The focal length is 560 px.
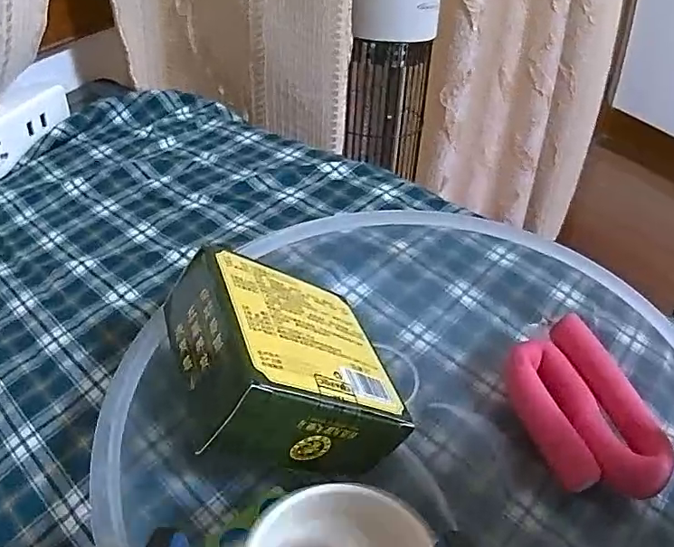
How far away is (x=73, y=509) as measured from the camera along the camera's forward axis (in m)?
0.165

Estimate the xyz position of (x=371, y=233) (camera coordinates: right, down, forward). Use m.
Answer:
(0.015, -0.018, 0.243)

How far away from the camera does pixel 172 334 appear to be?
17.4cm

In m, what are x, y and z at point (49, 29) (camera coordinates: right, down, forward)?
(-0.252, -0.239, 0.429)

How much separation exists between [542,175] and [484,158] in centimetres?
29.6

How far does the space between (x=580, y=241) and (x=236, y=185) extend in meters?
1.508

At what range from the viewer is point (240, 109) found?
1.755 feet

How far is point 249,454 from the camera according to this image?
15.0cm

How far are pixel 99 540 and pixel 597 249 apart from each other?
5.566 feet

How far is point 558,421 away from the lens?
18.4cm

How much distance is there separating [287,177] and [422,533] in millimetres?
240

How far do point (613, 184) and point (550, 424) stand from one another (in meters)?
2.054

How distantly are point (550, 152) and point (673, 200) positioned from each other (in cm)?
99.9

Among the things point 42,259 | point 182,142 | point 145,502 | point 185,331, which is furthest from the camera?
point 182,142

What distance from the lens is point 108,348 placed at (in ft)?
0.732

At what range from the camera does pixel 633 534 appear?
16.5cm

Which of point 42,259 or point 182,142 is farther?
point 182,142

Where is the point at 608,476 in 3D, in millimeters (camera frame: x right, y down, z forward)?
(98, 67, 171)

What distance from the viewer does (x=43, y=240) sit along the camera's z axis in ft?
0.947

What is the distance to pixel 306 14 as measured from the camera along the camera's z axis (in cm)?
45.9

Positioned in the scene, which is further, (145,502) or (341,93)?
(341,93)

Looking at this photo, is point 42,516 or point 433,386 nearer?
point 42,516

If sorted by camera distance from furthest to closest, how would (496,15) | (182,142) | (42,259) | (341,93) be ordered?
(496,15), (341,93), (182,142), (42,259)
